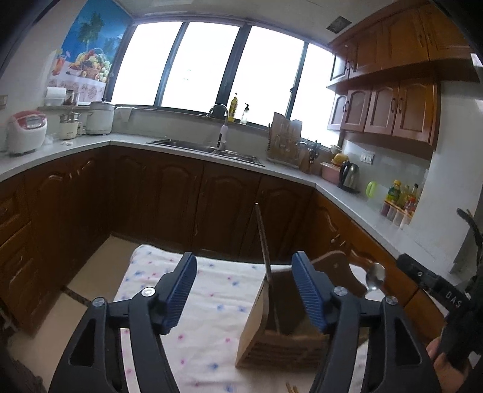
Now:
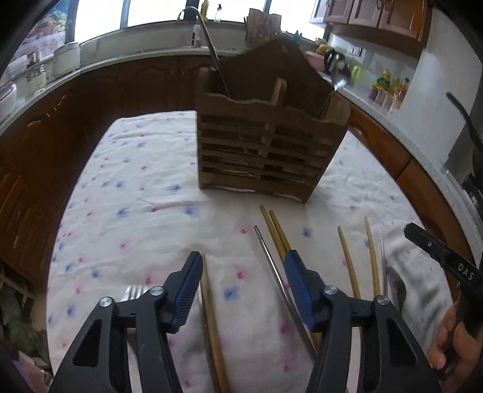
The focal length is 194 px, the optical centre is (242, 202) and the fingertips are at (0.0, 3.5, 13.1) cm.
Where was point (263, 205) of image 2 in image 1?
[288, 382]
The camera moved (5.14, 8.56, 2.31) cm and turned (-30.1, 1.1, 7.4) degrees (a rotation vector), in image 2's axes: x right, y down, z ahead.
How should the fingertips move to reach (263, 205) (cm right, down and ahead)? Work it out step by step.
In image 1: (288, 382)
Lens distortion: too large to triangulate
Depth by eye ≈ 22.1 cm
Right of the camera = (x − centre x) × depth / focal length = (263 − 242) × 22.1 / 194 = 2.4 cm
Down from the camera = (y − centre y) × depth / focal length = (205 − 202) × 22.1 / 194 = 0.3 cm
Offset = (right, down, depth) − fingertips = (2.4, 0.3, 22.1) − (0.0, 3.5, 13.1) = (2.4, -3.2, 9.0) cm
If I closed now, would that point be between the fingertips? no
